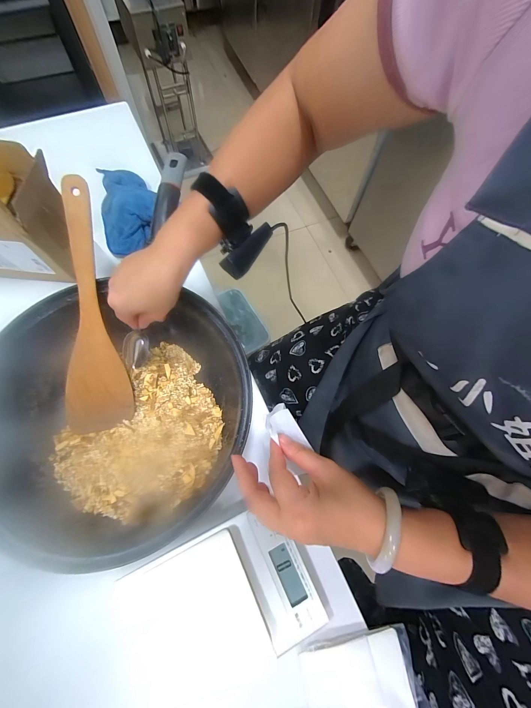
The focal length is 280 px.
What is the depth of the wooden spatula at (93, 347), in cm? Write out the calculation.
Opposite edges: (80, 176), (83, 433)
True span: about 33.6 cm
Span in the image = sqrt((83 - 80)^2 + (433 - 176)^2) = 257 px
Distance = focal length * true span / span in the image = 280 * 33.6 / 257 = 36.6 cm
